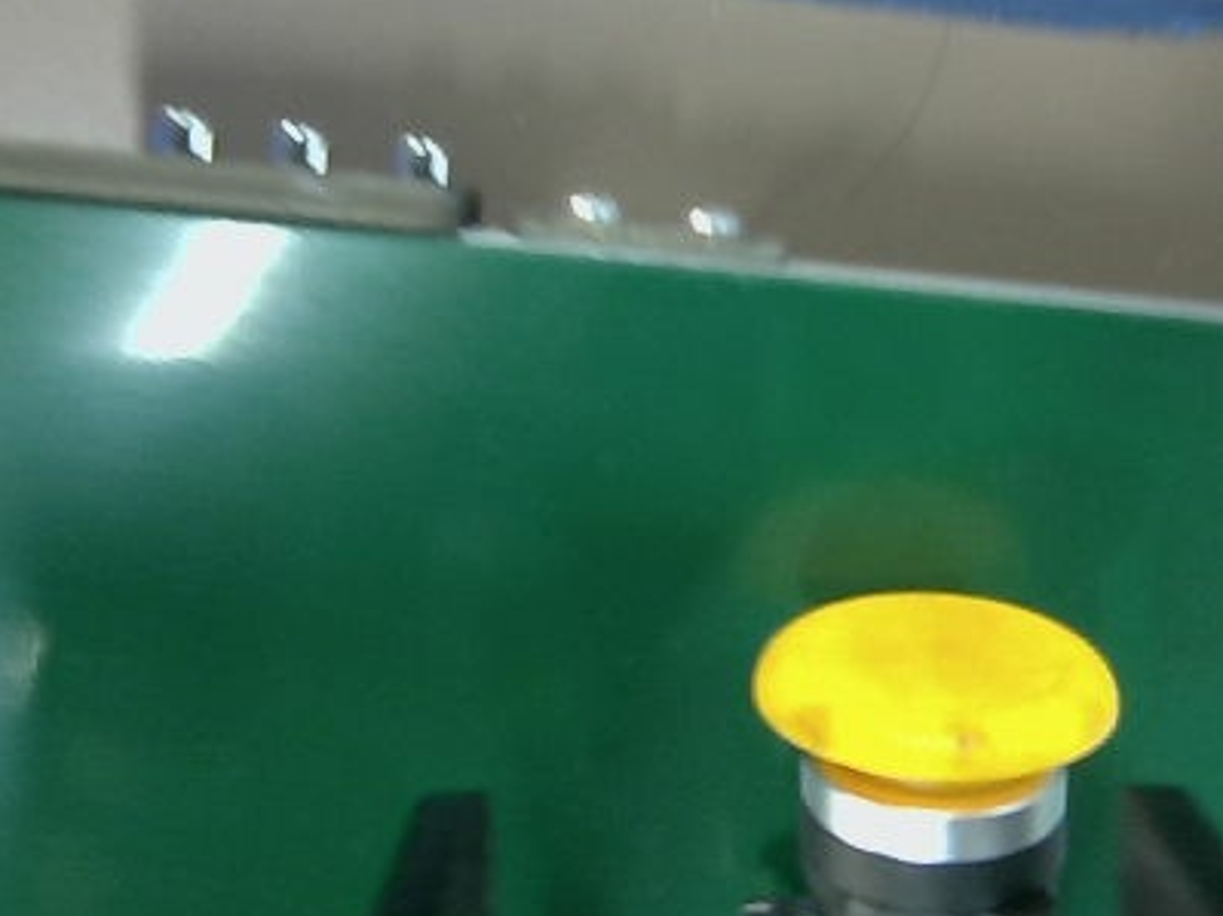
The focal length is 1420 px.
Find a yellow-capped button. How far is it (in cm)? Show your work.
Location: (945, 693)
Edge pixels: (755, 696), (1117, 696)
Apparent size = 1117 − 755 = 362 px
Actual size ≈ 4.1 cm
Depth = focal length × actual size / apparent size = 1420 × 4.1 / 362 = 16.1 cm
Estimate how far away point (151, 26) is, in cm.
23.1
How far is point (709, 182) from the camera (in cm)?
23.6
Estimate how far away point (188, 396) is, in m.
0.168
